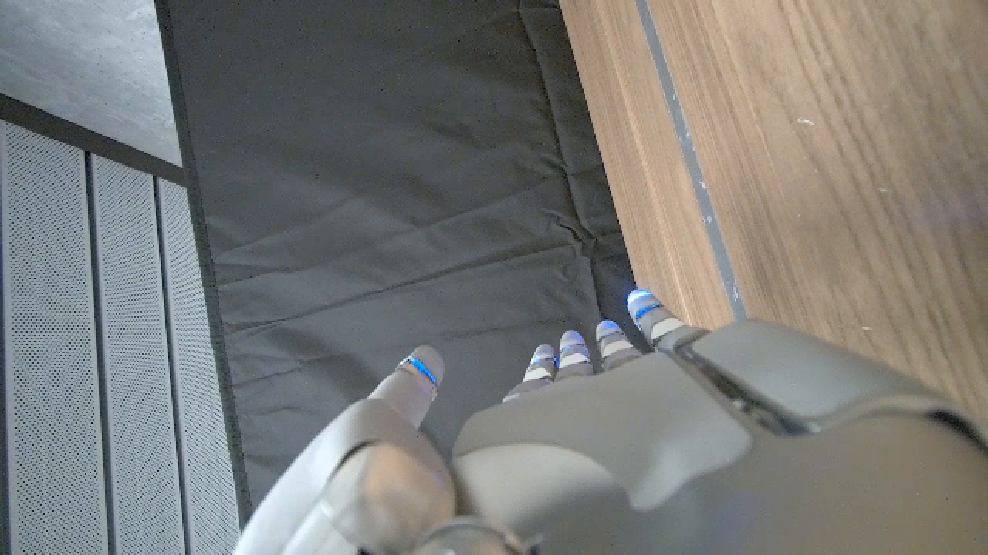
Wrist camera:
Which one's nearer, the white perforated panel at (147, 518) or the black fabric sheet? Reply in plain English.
The black fabric sheet.
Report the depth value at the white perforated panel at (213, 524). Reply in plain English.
126.4 cm from the camera.
